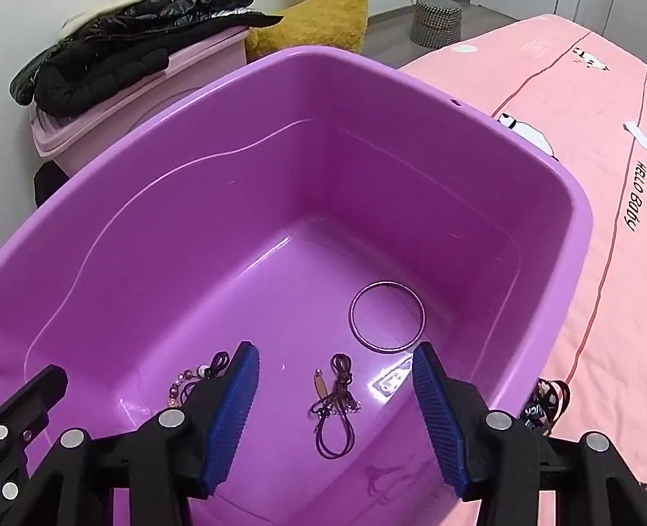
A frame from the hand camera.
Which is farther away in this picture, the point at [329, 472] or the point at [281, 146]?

The point at [281, 146] is further away.

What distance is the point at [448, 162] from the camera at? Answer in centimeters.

22.4 cm.

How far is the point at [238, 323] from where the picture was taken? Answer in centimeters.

31.8 cm.

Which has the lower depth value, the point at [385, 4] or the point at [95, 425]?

the point at [95, 425]

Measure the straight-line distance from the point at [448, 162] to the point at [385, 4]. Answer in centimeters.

My estimate is 218.7 cm.

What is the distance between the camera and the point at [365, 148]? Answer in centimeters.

27.1 cm from the camera.

